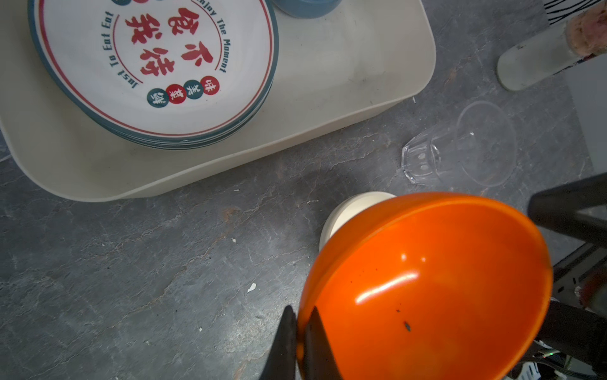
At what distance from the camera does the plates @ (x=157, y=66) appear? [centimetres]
20.5 centimetres.

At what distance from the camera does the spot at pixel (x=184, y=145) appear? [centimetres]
19.9 centimetres.

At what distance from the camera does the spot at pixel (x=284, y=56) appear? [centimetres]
26.1 centimetres.

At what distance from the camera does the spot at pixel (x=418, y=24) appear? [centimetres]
22.8 centimetres.

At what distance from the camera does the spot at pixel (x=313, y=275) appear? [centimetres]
8.1 centimetres.

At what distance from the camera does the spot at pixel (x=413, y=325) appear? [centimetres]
12.4 centimetres.

